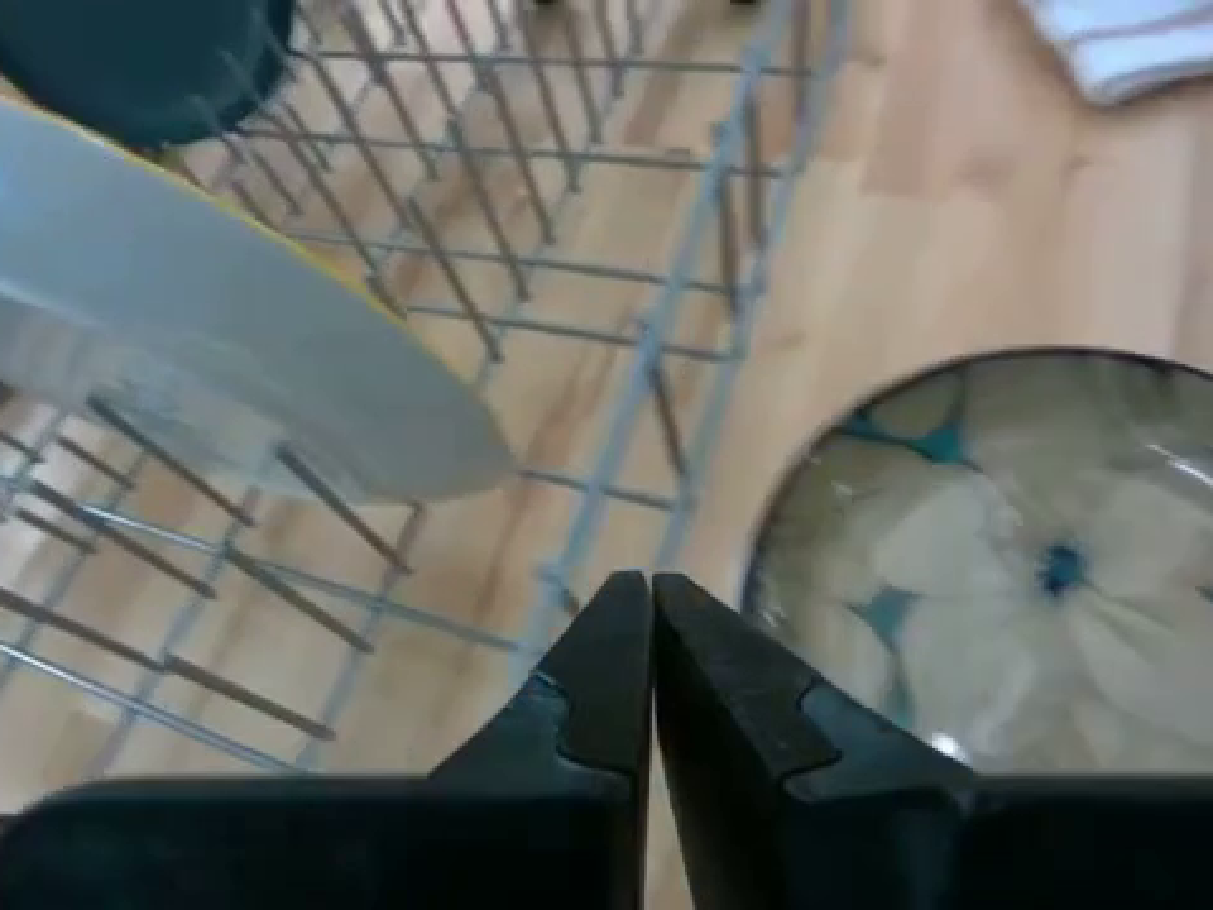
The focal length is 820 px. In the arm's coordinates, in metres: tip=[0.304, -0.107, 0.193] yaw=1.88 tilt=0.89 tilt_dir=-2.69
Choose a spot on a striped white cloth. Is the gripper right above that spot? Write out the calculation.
Striped white cloth: at (1138, 46)
Going straight down, the gripper lands at: (712, 807)
Error right in the image ≈ 0.224 m
Error up in the image ≈ 0.315 m
Image right, in the arm's axes = (cos(yaw), sin(yaw)) = (cos(1.88), sin(1.88)) = (-0.304, 0.953)
Image up, in the arm's axes = (-sin(yaw), cos(yaw)) = (-0.953, -0.304)
Move = error right · image right + error up · image up = 0.224 · (-0.304, 0.953) + 0.315 · (-0.953, -0.304) = (-0.368, 0.118) m
Goal = tip + move = (0.304, -0.107) + (-0.368, 0.118) = (-0.064, 0.011) m
Length of the move = √((-0.368)² + 0.118²) = 0.386 m
Lined up (within 0.02 m)? 0.386 ≥ 0.02, so no
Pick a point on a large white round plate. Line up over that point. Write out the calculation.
Large white round plate: at (104, 289)
Going straight down, the gripper lands at: (712, 807)
Error right in the image ≈ -0.095 m
Error up in the image ≈ 0.063 m
Image right, in the arm's axes = (cos(yaw), sin(yaw)) = (cos(1.88), sin(1.88)) = (-0.304, 0.953)
Image up, in the arm's axes = (-sin(yaw), cos(yaw)) = (-0.953, -0.304)
Move = error right · image right + error up · image up = -0.095 · (-0.304, 0.953) + 0.063 · (-0.953, -0.304) = (-0.031, -0.110) m
Goal = tip + move = (0.304, -0.107) + (-0.031, -0.110) = (0.273, -0.217) m
Length of the move = √((-0.031)² + (-0.110)²) = 0.114 m
Lined up to begin with (within 0.02 m)? 0.114 ≥ 0.02, so no
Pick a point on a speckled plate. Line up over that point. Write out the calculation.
Speckled plate: at (1065, 547)
Going straight down, the gripper lands at: (712, 807)
Error right in the image ≈ 0.128 m
Error up in the image ≈ 0.076 m
Image right, in the arm's axes = (cos(yaw), sin(yaw)) = (cos(1.88), sin(1.88)) = (-0.304, 0.953)
Image up, in the arm's axes = (-sin(yaw), cos(yaw)) = (-0.953, -0.304)
Move = error right · image right + error up · image up = 0.128 · (-0.304, 0.953) + 0.076 · (-0.953, -0.304) = (-0.111, 0.099) m
Goal = tip + move = (0.304, -0.107) + (-0.111, 0.099) = (0.193, -0.008) m
Length of the move = √((-0.111)² + 0.099²) = 0.149 m
Lined up to begin with (within 0.02 m)? 0.149 ≥ 0.02, so no
